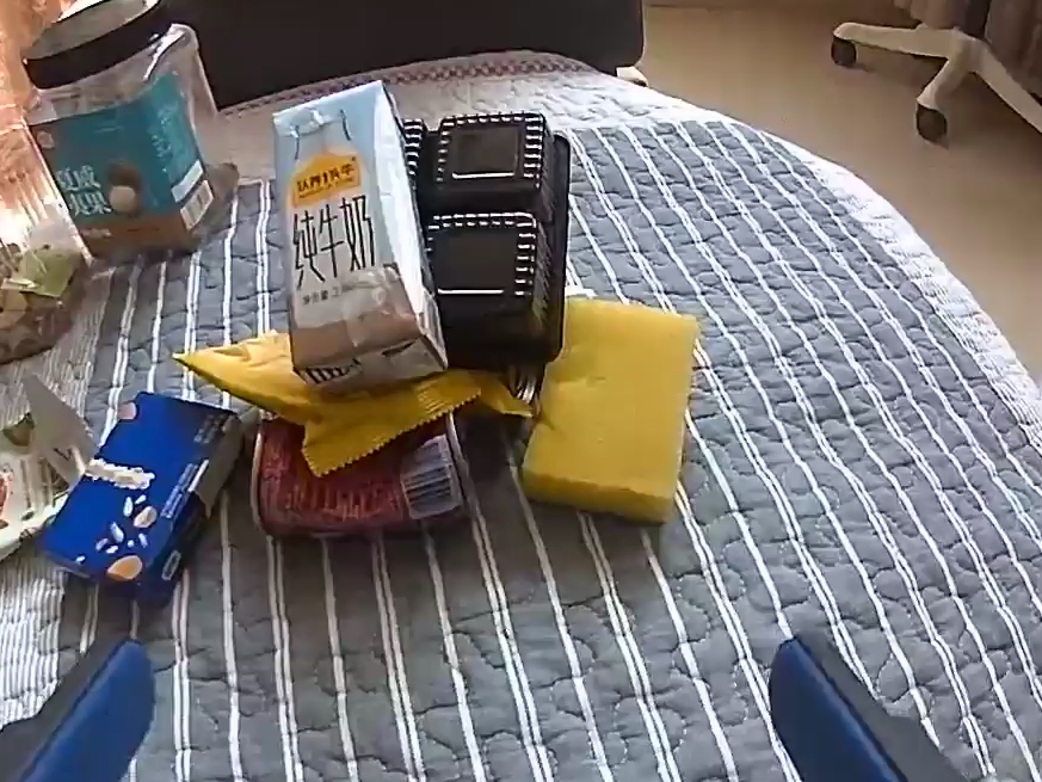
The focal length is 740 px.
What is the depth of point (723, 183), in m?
0.448
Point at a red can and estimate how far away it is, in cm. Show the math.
Location: (361, 479)
Opposite edges: (252, 480), (462, 476)
Size in pixels = √((462 - 252)² + (480 - 476)²) = 210 px
Actual size ≈ 7.9 cm
Distance from the camera = focal length × actual size / size in pixels = 740 × 7.9 / 210 = 27.8 cm
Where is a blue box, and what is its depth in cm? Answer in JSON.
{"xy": [146, 503], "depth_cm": 28.5}
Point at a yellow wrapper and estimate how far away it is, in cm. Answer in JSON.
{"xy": [361, 401], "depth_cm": 26.2}
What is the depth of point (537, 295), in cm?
27.7
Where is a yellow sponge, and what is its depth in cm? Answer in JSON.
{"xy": [617, 407], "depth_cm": 28.6}
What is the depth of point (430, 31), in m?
0.560
